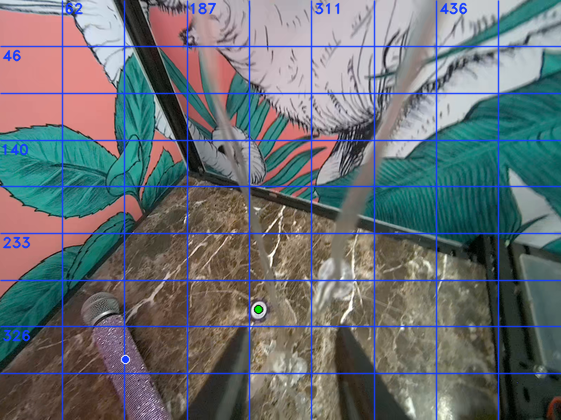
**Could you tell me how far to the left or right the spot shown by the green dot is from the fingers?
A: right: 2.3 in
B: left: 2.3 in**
B

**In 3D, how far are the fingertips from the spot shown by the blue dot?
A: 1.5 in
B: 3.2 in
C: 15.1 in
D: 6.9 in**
C

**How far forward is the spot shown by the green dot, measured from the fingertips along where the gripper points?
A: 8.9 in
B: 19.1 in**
A

